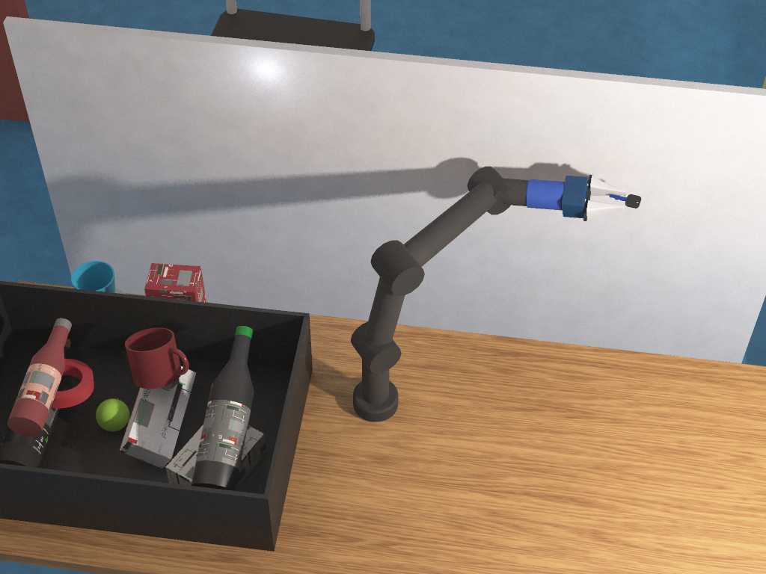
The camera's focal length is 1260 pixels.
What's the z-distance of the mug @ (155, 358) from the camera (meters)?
about 2.25 meters

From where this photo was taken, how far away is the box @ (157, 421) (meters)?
about 2.29 meters

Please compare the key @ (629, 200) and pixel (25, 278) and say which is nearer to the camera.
the key @ (629, 200)

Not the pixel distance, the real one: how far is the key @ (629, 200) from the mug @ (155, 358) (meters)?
about 0.92 meters

